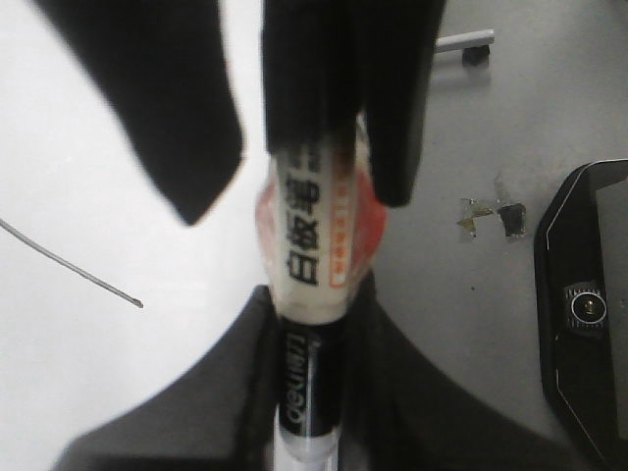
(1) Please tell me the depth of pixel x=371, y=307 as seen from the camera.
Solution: ~0.103 m
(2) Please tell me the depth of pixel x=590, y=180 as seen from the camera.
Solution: ~0.837 m
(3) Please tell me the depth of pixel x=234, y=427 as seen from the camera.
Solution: ~0.063 m
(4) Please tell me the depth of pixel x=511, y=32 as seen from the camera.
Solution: ~1.092 m
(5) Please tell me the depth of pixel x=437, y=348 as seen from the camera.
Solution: ~0.975 m
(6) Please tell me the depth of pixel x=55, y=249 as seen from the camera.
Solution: ~0.292 m
